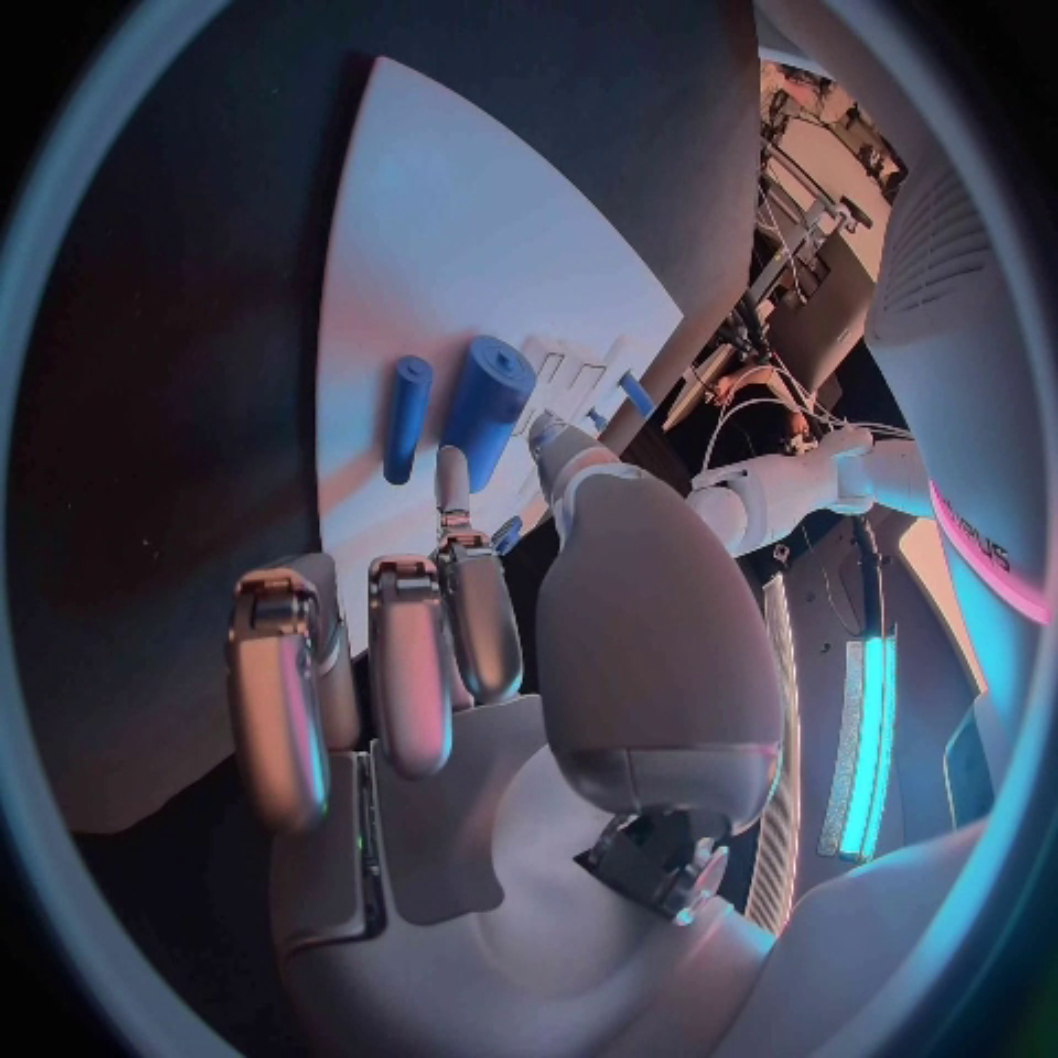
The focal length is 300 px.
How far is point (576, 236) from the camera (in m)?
0.115
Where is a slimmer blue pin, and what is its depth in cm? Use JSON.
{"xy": [406, 417], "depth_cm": 10.6}
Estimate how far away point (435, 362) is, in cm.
11.7
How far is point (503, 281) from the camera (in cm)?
10.9
